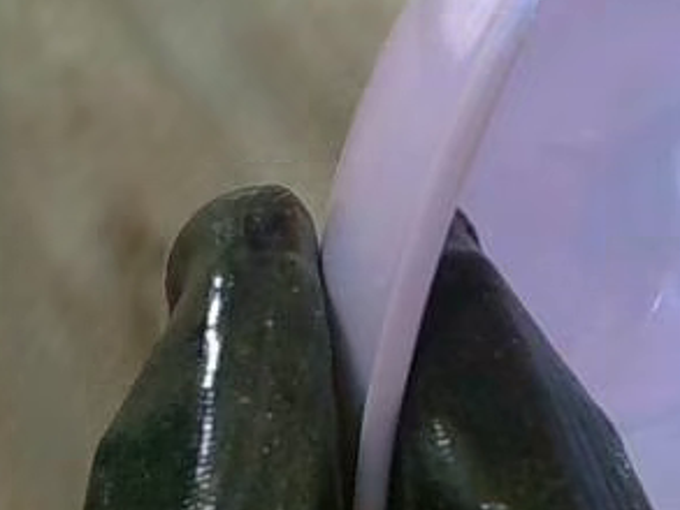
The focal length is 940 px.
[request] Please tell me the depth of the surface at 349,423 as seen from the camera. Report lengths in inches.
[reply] About 2.6 in
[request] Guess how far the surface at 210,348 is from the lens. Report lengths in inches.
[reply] About 2.6 in
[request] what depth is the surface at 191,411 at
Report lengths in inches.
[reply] About 2.5 in
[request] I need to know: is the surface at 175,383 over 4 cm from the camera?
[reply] Yes
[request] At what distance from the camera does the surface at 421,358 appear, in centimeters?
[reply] About 6.6 cm
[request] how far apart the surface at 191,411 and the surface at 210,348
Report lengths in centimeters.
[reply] About 0.5 cm
